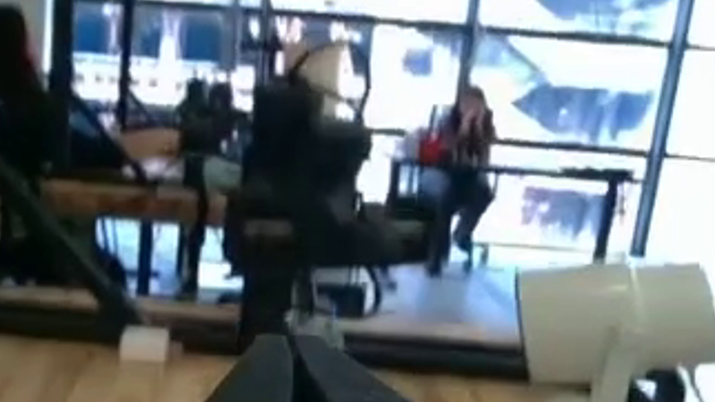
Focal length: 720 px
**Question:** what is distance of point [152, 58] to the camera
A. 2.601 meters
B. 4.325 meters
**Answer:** B

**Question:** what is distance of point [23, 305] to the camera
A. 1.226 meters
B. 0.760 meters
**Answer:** B

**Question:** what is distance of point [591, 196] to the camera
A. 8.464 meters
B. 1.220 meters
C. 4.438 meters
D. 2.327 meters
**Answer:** C

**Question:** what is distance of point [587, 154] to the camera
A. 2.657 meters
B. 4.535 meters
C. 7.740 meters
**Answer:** B

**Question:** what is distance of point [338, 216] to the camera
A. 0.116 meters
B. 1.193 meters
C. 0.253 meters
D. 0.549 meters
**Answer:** D

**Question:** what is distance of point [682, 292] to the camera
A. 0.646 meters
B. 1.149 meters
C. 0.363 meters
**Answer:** A

